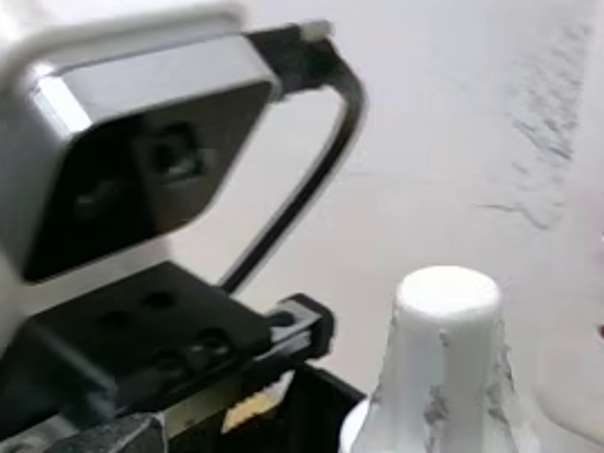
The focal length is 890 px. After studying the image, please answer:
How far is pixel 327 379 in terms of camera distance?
18.2 cm

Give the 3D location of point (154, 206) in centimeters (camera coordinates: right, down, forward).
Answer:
(-2.5, -0.3, 15.1)

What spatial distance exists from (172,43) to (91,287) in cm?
5.8

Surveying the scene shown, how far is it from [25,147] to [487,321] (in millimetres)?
68

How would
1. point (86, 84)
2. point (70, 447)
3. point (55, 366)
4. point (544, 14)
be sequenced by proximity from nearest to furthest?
1. point (70, 447)
2. point (86, 84)
3. point (55, 366)
4. point (544, 14)

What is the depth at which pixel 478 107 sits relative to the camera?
342 mm

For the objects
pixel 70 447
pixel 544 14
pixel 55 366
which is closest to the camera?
pixel 70 447

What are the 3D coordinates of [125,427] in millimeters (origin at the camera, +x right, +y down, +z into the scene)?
(-20, 23, 99)

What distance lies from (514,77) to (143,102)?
0.225 metres

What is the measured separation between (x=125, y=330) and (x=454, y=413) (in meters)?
0.079

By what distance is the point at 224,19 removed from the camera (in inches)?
5.58

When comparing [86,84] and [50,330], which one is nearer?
[86,84]

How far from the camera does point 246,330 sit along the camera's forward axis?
172 mm

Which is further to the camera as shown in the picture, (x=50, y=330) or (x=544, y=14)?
(x=544, y=14)

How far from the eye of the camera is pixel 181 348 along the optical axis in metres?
0.163

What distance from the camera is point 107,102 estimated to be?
0.401 ft

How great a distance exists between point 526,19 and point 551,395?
0.134 metres

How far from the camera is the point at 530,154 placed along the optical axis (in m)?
0.325

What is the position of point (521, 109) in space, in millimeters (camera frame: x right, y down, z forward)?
(79, -42, 324)

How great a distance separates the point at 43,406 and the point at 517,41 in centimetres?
22.4

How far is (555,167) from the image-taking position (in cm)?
31.7

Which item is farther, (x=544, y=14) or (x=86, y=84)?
(x=544, y=14)

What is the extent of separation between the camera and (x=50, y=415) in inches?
6.32
